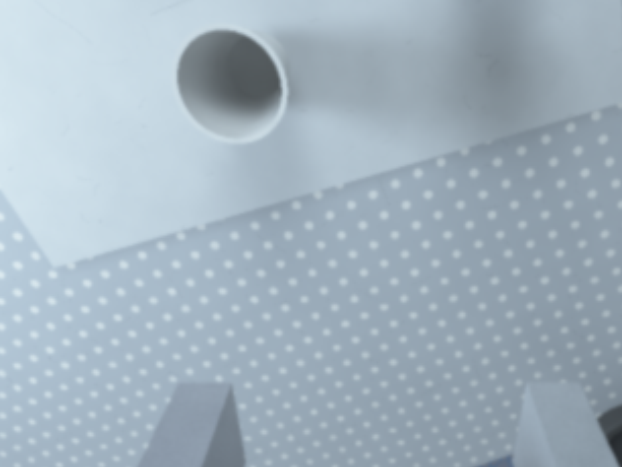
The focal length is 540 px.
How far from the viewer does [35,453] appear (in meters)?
0.624

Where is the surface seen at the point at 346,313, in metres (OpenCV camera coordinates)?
(0.035, 0.077, 0.509)

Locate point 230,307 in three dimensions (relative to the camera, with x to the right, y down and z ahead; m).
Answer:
(-0.073, 0.071, 0.519)

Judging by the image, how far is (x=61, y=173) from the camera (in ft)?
1.573

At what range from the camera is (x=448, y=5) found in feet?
1.289

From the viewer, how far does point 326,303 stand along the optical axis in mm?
507

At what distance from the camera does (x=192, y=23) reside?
0.420m

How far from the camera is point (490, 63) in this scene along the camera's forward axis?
404mm

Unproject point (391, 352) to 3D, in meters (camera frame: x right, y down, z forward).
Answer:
(0.080, 0.118, 0.522)

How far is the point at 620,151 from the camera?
41.9 centimetres

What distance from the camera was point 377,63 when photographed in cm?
41.5

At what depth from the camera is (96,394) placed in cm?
58.0
